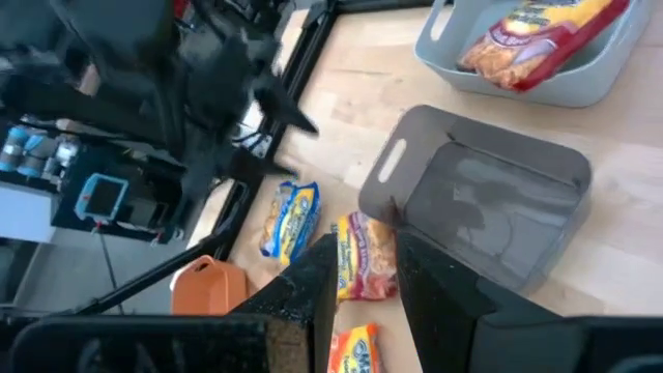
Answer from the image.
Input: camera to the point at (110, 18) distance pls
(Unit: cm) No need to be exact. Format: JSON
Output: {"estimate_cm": 22}
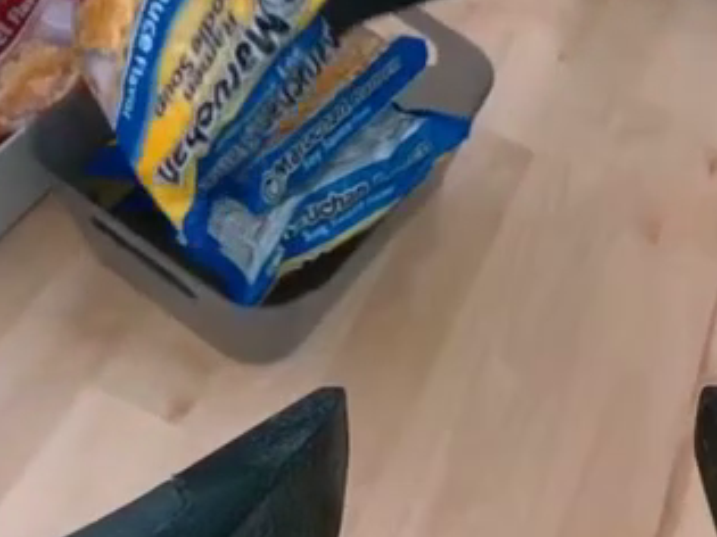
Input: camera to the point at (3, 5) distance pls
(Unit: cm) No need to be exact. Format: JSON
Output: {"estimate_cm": 37}
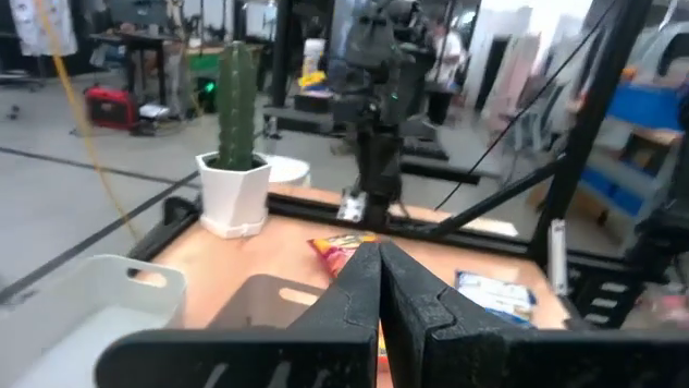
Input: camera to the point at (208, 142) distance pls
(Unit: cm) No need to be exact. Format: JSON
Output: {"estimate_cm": 392}
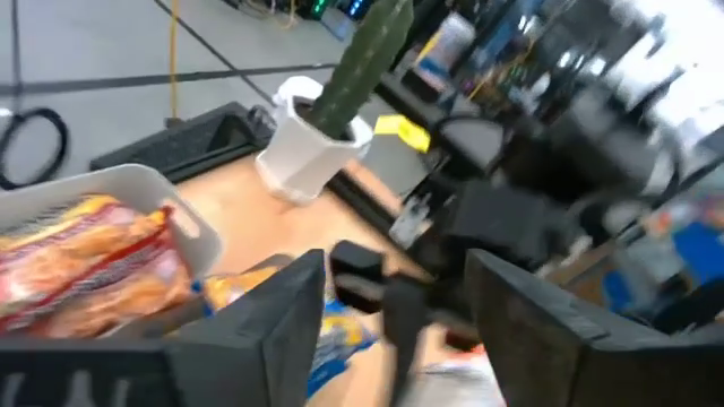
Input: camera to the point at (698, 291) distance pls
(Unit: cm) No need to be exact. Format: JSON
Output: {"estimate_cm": 58}
